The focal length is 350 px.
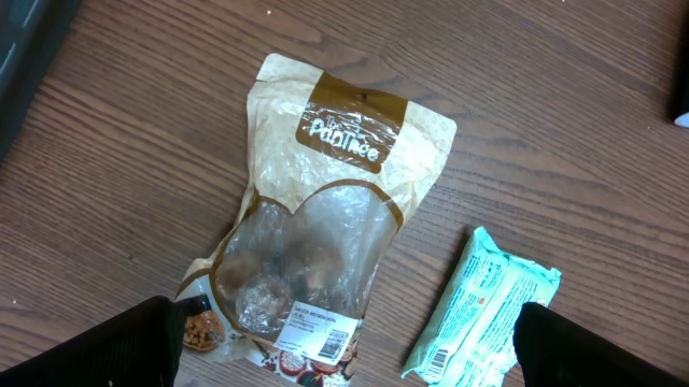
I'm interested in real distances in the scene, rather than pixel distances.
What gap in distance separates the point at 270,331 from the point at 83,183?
0.179 meters

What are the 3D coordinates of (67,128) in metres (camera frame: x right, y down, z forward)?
(-0.207, -0.049, 0.257)

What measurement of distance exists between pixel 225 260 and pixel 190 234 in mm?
51

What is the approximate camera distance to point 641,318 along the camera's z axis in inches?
11.58

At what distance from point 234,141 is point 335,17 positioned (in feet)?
0.407

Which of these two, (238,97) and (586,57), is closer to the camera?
(238,97)

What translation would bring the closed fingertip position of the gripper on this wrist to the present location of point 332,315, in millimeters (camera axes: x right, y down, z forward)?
(-9, 49, 142)

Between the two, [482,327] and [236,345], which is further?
[482,327]

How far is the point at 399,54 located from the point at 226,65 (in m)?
0.134

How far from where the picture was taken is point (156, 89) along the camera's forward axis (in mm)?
261

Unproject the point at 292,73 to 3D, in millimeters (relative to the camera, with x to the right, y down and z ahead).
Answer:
(-40, -90, 260)

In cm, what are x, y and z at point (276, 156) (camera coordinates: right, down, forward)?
(-4.8, -2.6, 23.9)

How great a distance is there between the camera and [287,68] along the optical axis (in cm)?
26.2

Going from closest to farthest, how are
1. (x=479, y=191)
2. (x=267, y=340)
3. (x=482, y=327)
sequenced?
(x=267, y=340)
(x=482, y=327)
(x=479, y=191)

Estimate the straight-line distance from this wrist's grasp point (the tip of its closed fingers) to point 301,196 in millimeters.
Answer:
154

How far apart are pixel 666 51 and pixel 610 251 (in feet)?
0.576

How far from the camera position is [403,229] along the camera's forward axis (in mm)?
277

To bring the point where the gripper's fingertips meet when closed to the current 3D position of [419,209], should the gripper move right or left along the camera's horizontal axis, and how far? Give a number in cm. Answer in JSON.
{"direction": "right", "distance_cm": 5.9}

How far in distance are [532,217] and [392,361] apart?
163 millimetres

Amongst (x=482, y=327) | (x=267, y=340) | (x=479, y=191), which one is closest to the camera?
(x=267, y=340)

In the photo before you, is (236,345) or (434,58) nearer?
(236,345)

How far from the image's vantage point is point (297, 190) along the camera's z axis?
0.242 metres

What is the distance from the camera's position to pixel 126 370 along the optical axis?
7.7cm

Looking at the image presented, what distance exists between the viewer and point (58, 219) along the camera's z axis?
257 mm

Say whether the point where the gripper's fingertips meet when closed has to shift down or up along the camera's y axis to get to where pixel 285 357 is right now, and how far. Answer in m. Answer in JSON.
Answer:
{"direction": "down", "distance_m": 0.080}

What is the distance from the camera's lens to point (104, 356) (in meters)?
0.069

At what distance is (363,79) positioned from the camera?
10.77 inches
